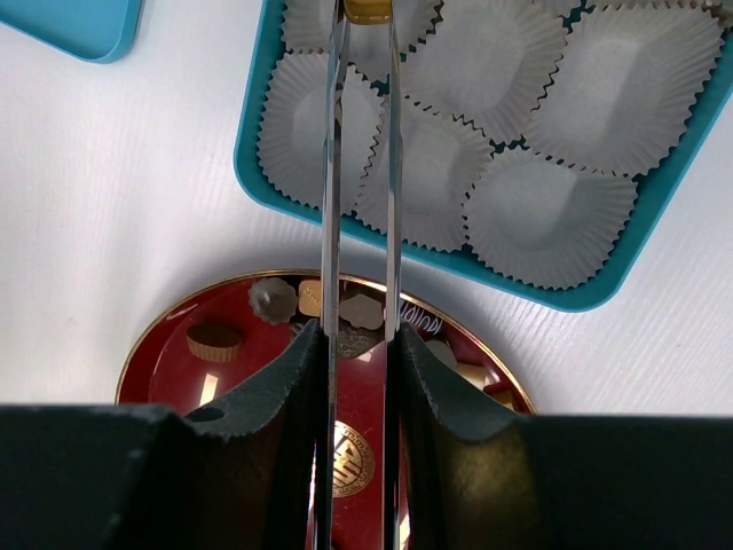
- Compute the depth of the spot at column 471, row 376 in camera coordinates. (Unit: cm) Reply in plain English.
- The distance between the lens and the spot at column 471, row 376 is 26.5 centimeters.
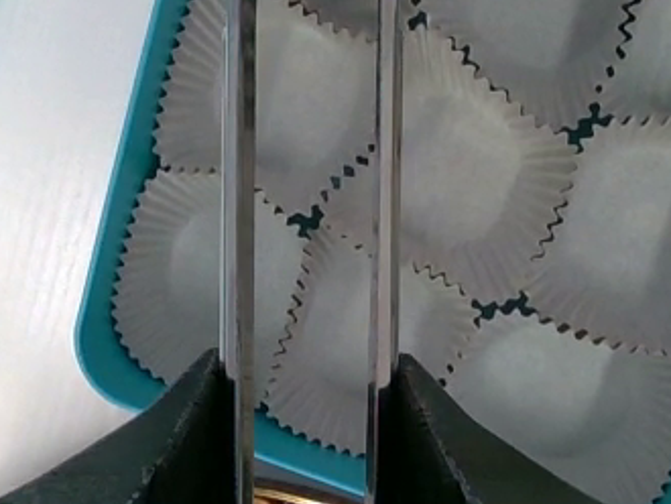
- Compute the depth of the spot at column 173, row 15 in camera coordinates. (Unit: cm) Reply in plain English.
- The distance between the lens and the spot at column 173, row 15 is 22.9 centimeters.
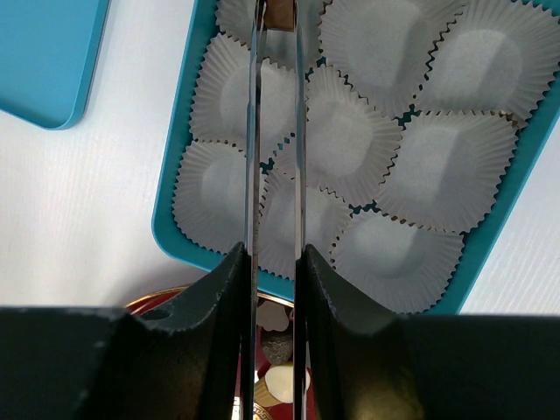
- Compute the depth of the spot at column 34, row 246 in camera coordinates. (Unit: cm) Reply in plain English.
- The distance between the lens and the spot at column 34, row 246 is 28.7 centimeters.
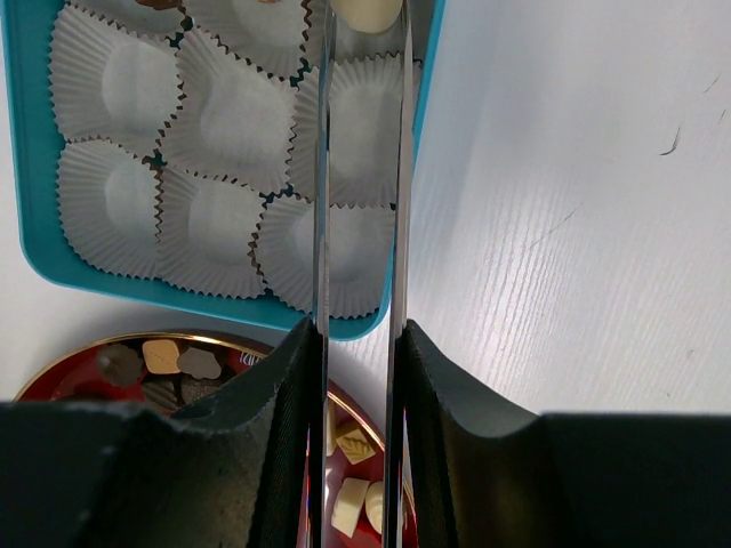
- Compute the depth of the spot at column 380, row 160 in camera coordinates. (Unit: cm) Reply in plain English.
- The distance between the lens and the spot at column 380, row 160 is 23.5 centimeters.
